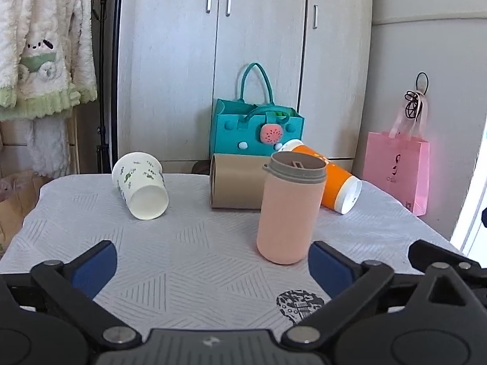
[request] Between the pink cup located at (297, 178) and the white patterned cup located at (138, 172), which is nearer the lens?
(1) the pink cup
(2) the white patterned cup
[reply] 1
[request] Could you tell me whether the pink cup located at (297, 178) would fit into a gap 0.03 metres wide?
(1) No
(2) Yes
[reply] 1
[request] Determine whether the white patterned cup located at (138, 172) is narrower than 0.05 metres.
(1) Yes
(2) No
[reply] 2
[request] distance from camera to the teal bag?
(1) 0.957 metres
(2) 1.874 metres
[reply] 1
